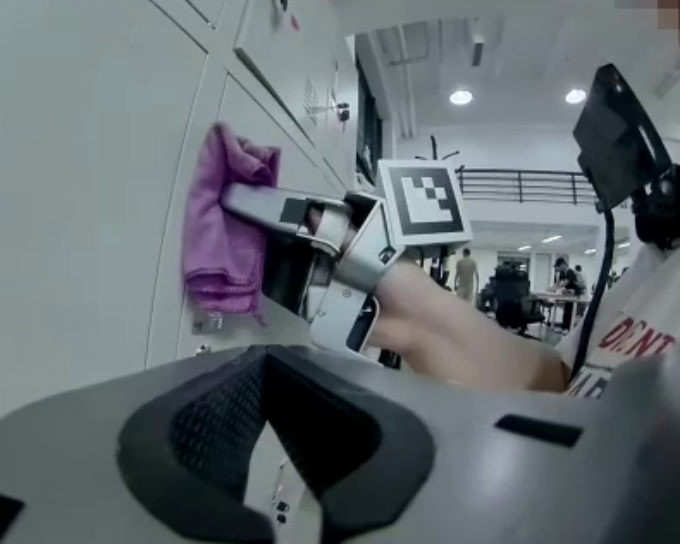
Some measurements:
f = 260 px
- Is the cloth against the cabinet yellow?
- No, it's purple.
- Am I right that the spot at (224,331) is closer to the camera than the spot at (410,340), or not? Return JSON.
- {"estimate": false}
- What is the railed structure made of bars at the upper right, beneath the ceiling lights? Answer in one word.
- Railing
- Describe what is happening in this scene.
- A person wearing a metal gripper device on their hand is pressing a purple cloth against a pale cabinet or locker front, as if wiping it. Part of another gripper fills the bottom of the view. Behind them is a large indoor workspace with ceiling lights, a railing, desks, chairs and a few people.
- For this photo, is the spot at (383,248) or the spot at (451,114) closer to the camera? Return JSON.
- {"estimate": "spot at (383,248)"}
